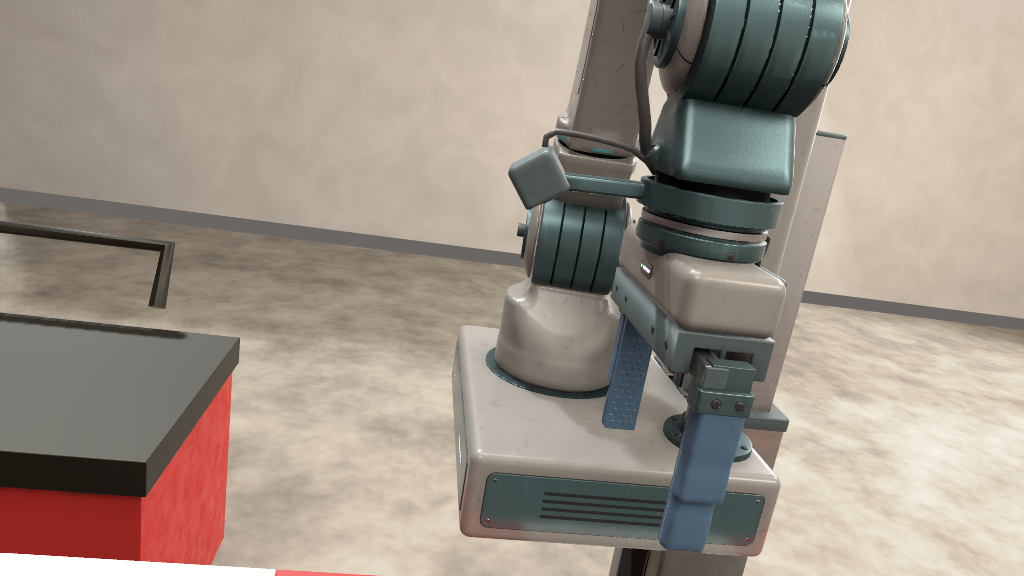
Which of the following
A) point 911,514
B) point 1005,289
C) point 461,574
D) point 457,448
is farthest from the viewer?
point 1005,289

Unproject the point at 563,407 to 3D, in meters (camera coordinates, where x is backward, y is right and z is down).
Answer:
(-0.743, 0.054, 0.126)

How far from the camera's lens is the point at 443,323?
3875 millimetres

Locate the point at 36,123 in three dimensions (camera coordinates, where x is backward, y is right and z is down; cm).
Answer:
(-516.2, -349.0, -120.7)

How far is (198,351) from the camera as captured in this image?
4.669 ft

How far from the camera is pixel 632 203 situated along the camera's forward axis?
580.1 centimetres

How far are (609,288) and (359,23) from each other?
498.9 cm

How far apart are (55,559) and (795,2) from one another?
66.1cm

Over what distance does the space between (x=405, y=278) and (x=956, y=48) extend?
4828 mm

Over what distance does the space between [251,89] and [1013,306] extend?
685.4cm

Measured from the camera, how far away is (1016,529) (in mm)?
2648

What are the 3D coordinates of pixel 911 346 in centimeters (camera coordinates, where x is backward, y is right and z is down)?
(-494.1, 280.6, 41.1)

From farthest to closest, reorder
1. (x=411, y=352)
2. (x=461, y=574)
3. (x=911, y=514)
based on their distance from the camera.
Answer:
(x=411, y=352)
(x=911, y=514)
(x=461, y=574)

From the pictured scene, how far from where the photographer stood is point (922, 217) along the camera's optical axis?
610.5cm

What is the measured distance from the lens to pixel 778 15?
296 millimetres

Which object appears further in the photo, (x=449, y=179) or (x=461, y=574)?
(x=449, y=179)

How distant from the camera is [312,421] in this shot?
2604 mm

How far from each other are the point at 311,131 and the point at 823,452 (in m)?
4.171

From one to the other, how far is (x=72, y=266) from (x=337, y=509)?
2.650 m

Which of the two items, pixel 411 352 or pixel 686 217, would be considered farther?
pixel 411 352

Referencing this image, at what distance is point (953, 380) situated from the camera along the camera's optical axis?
4327mm

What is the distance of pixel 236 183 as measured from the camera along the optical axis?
5.429 m

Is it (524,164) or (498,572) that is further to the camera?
(498,572)
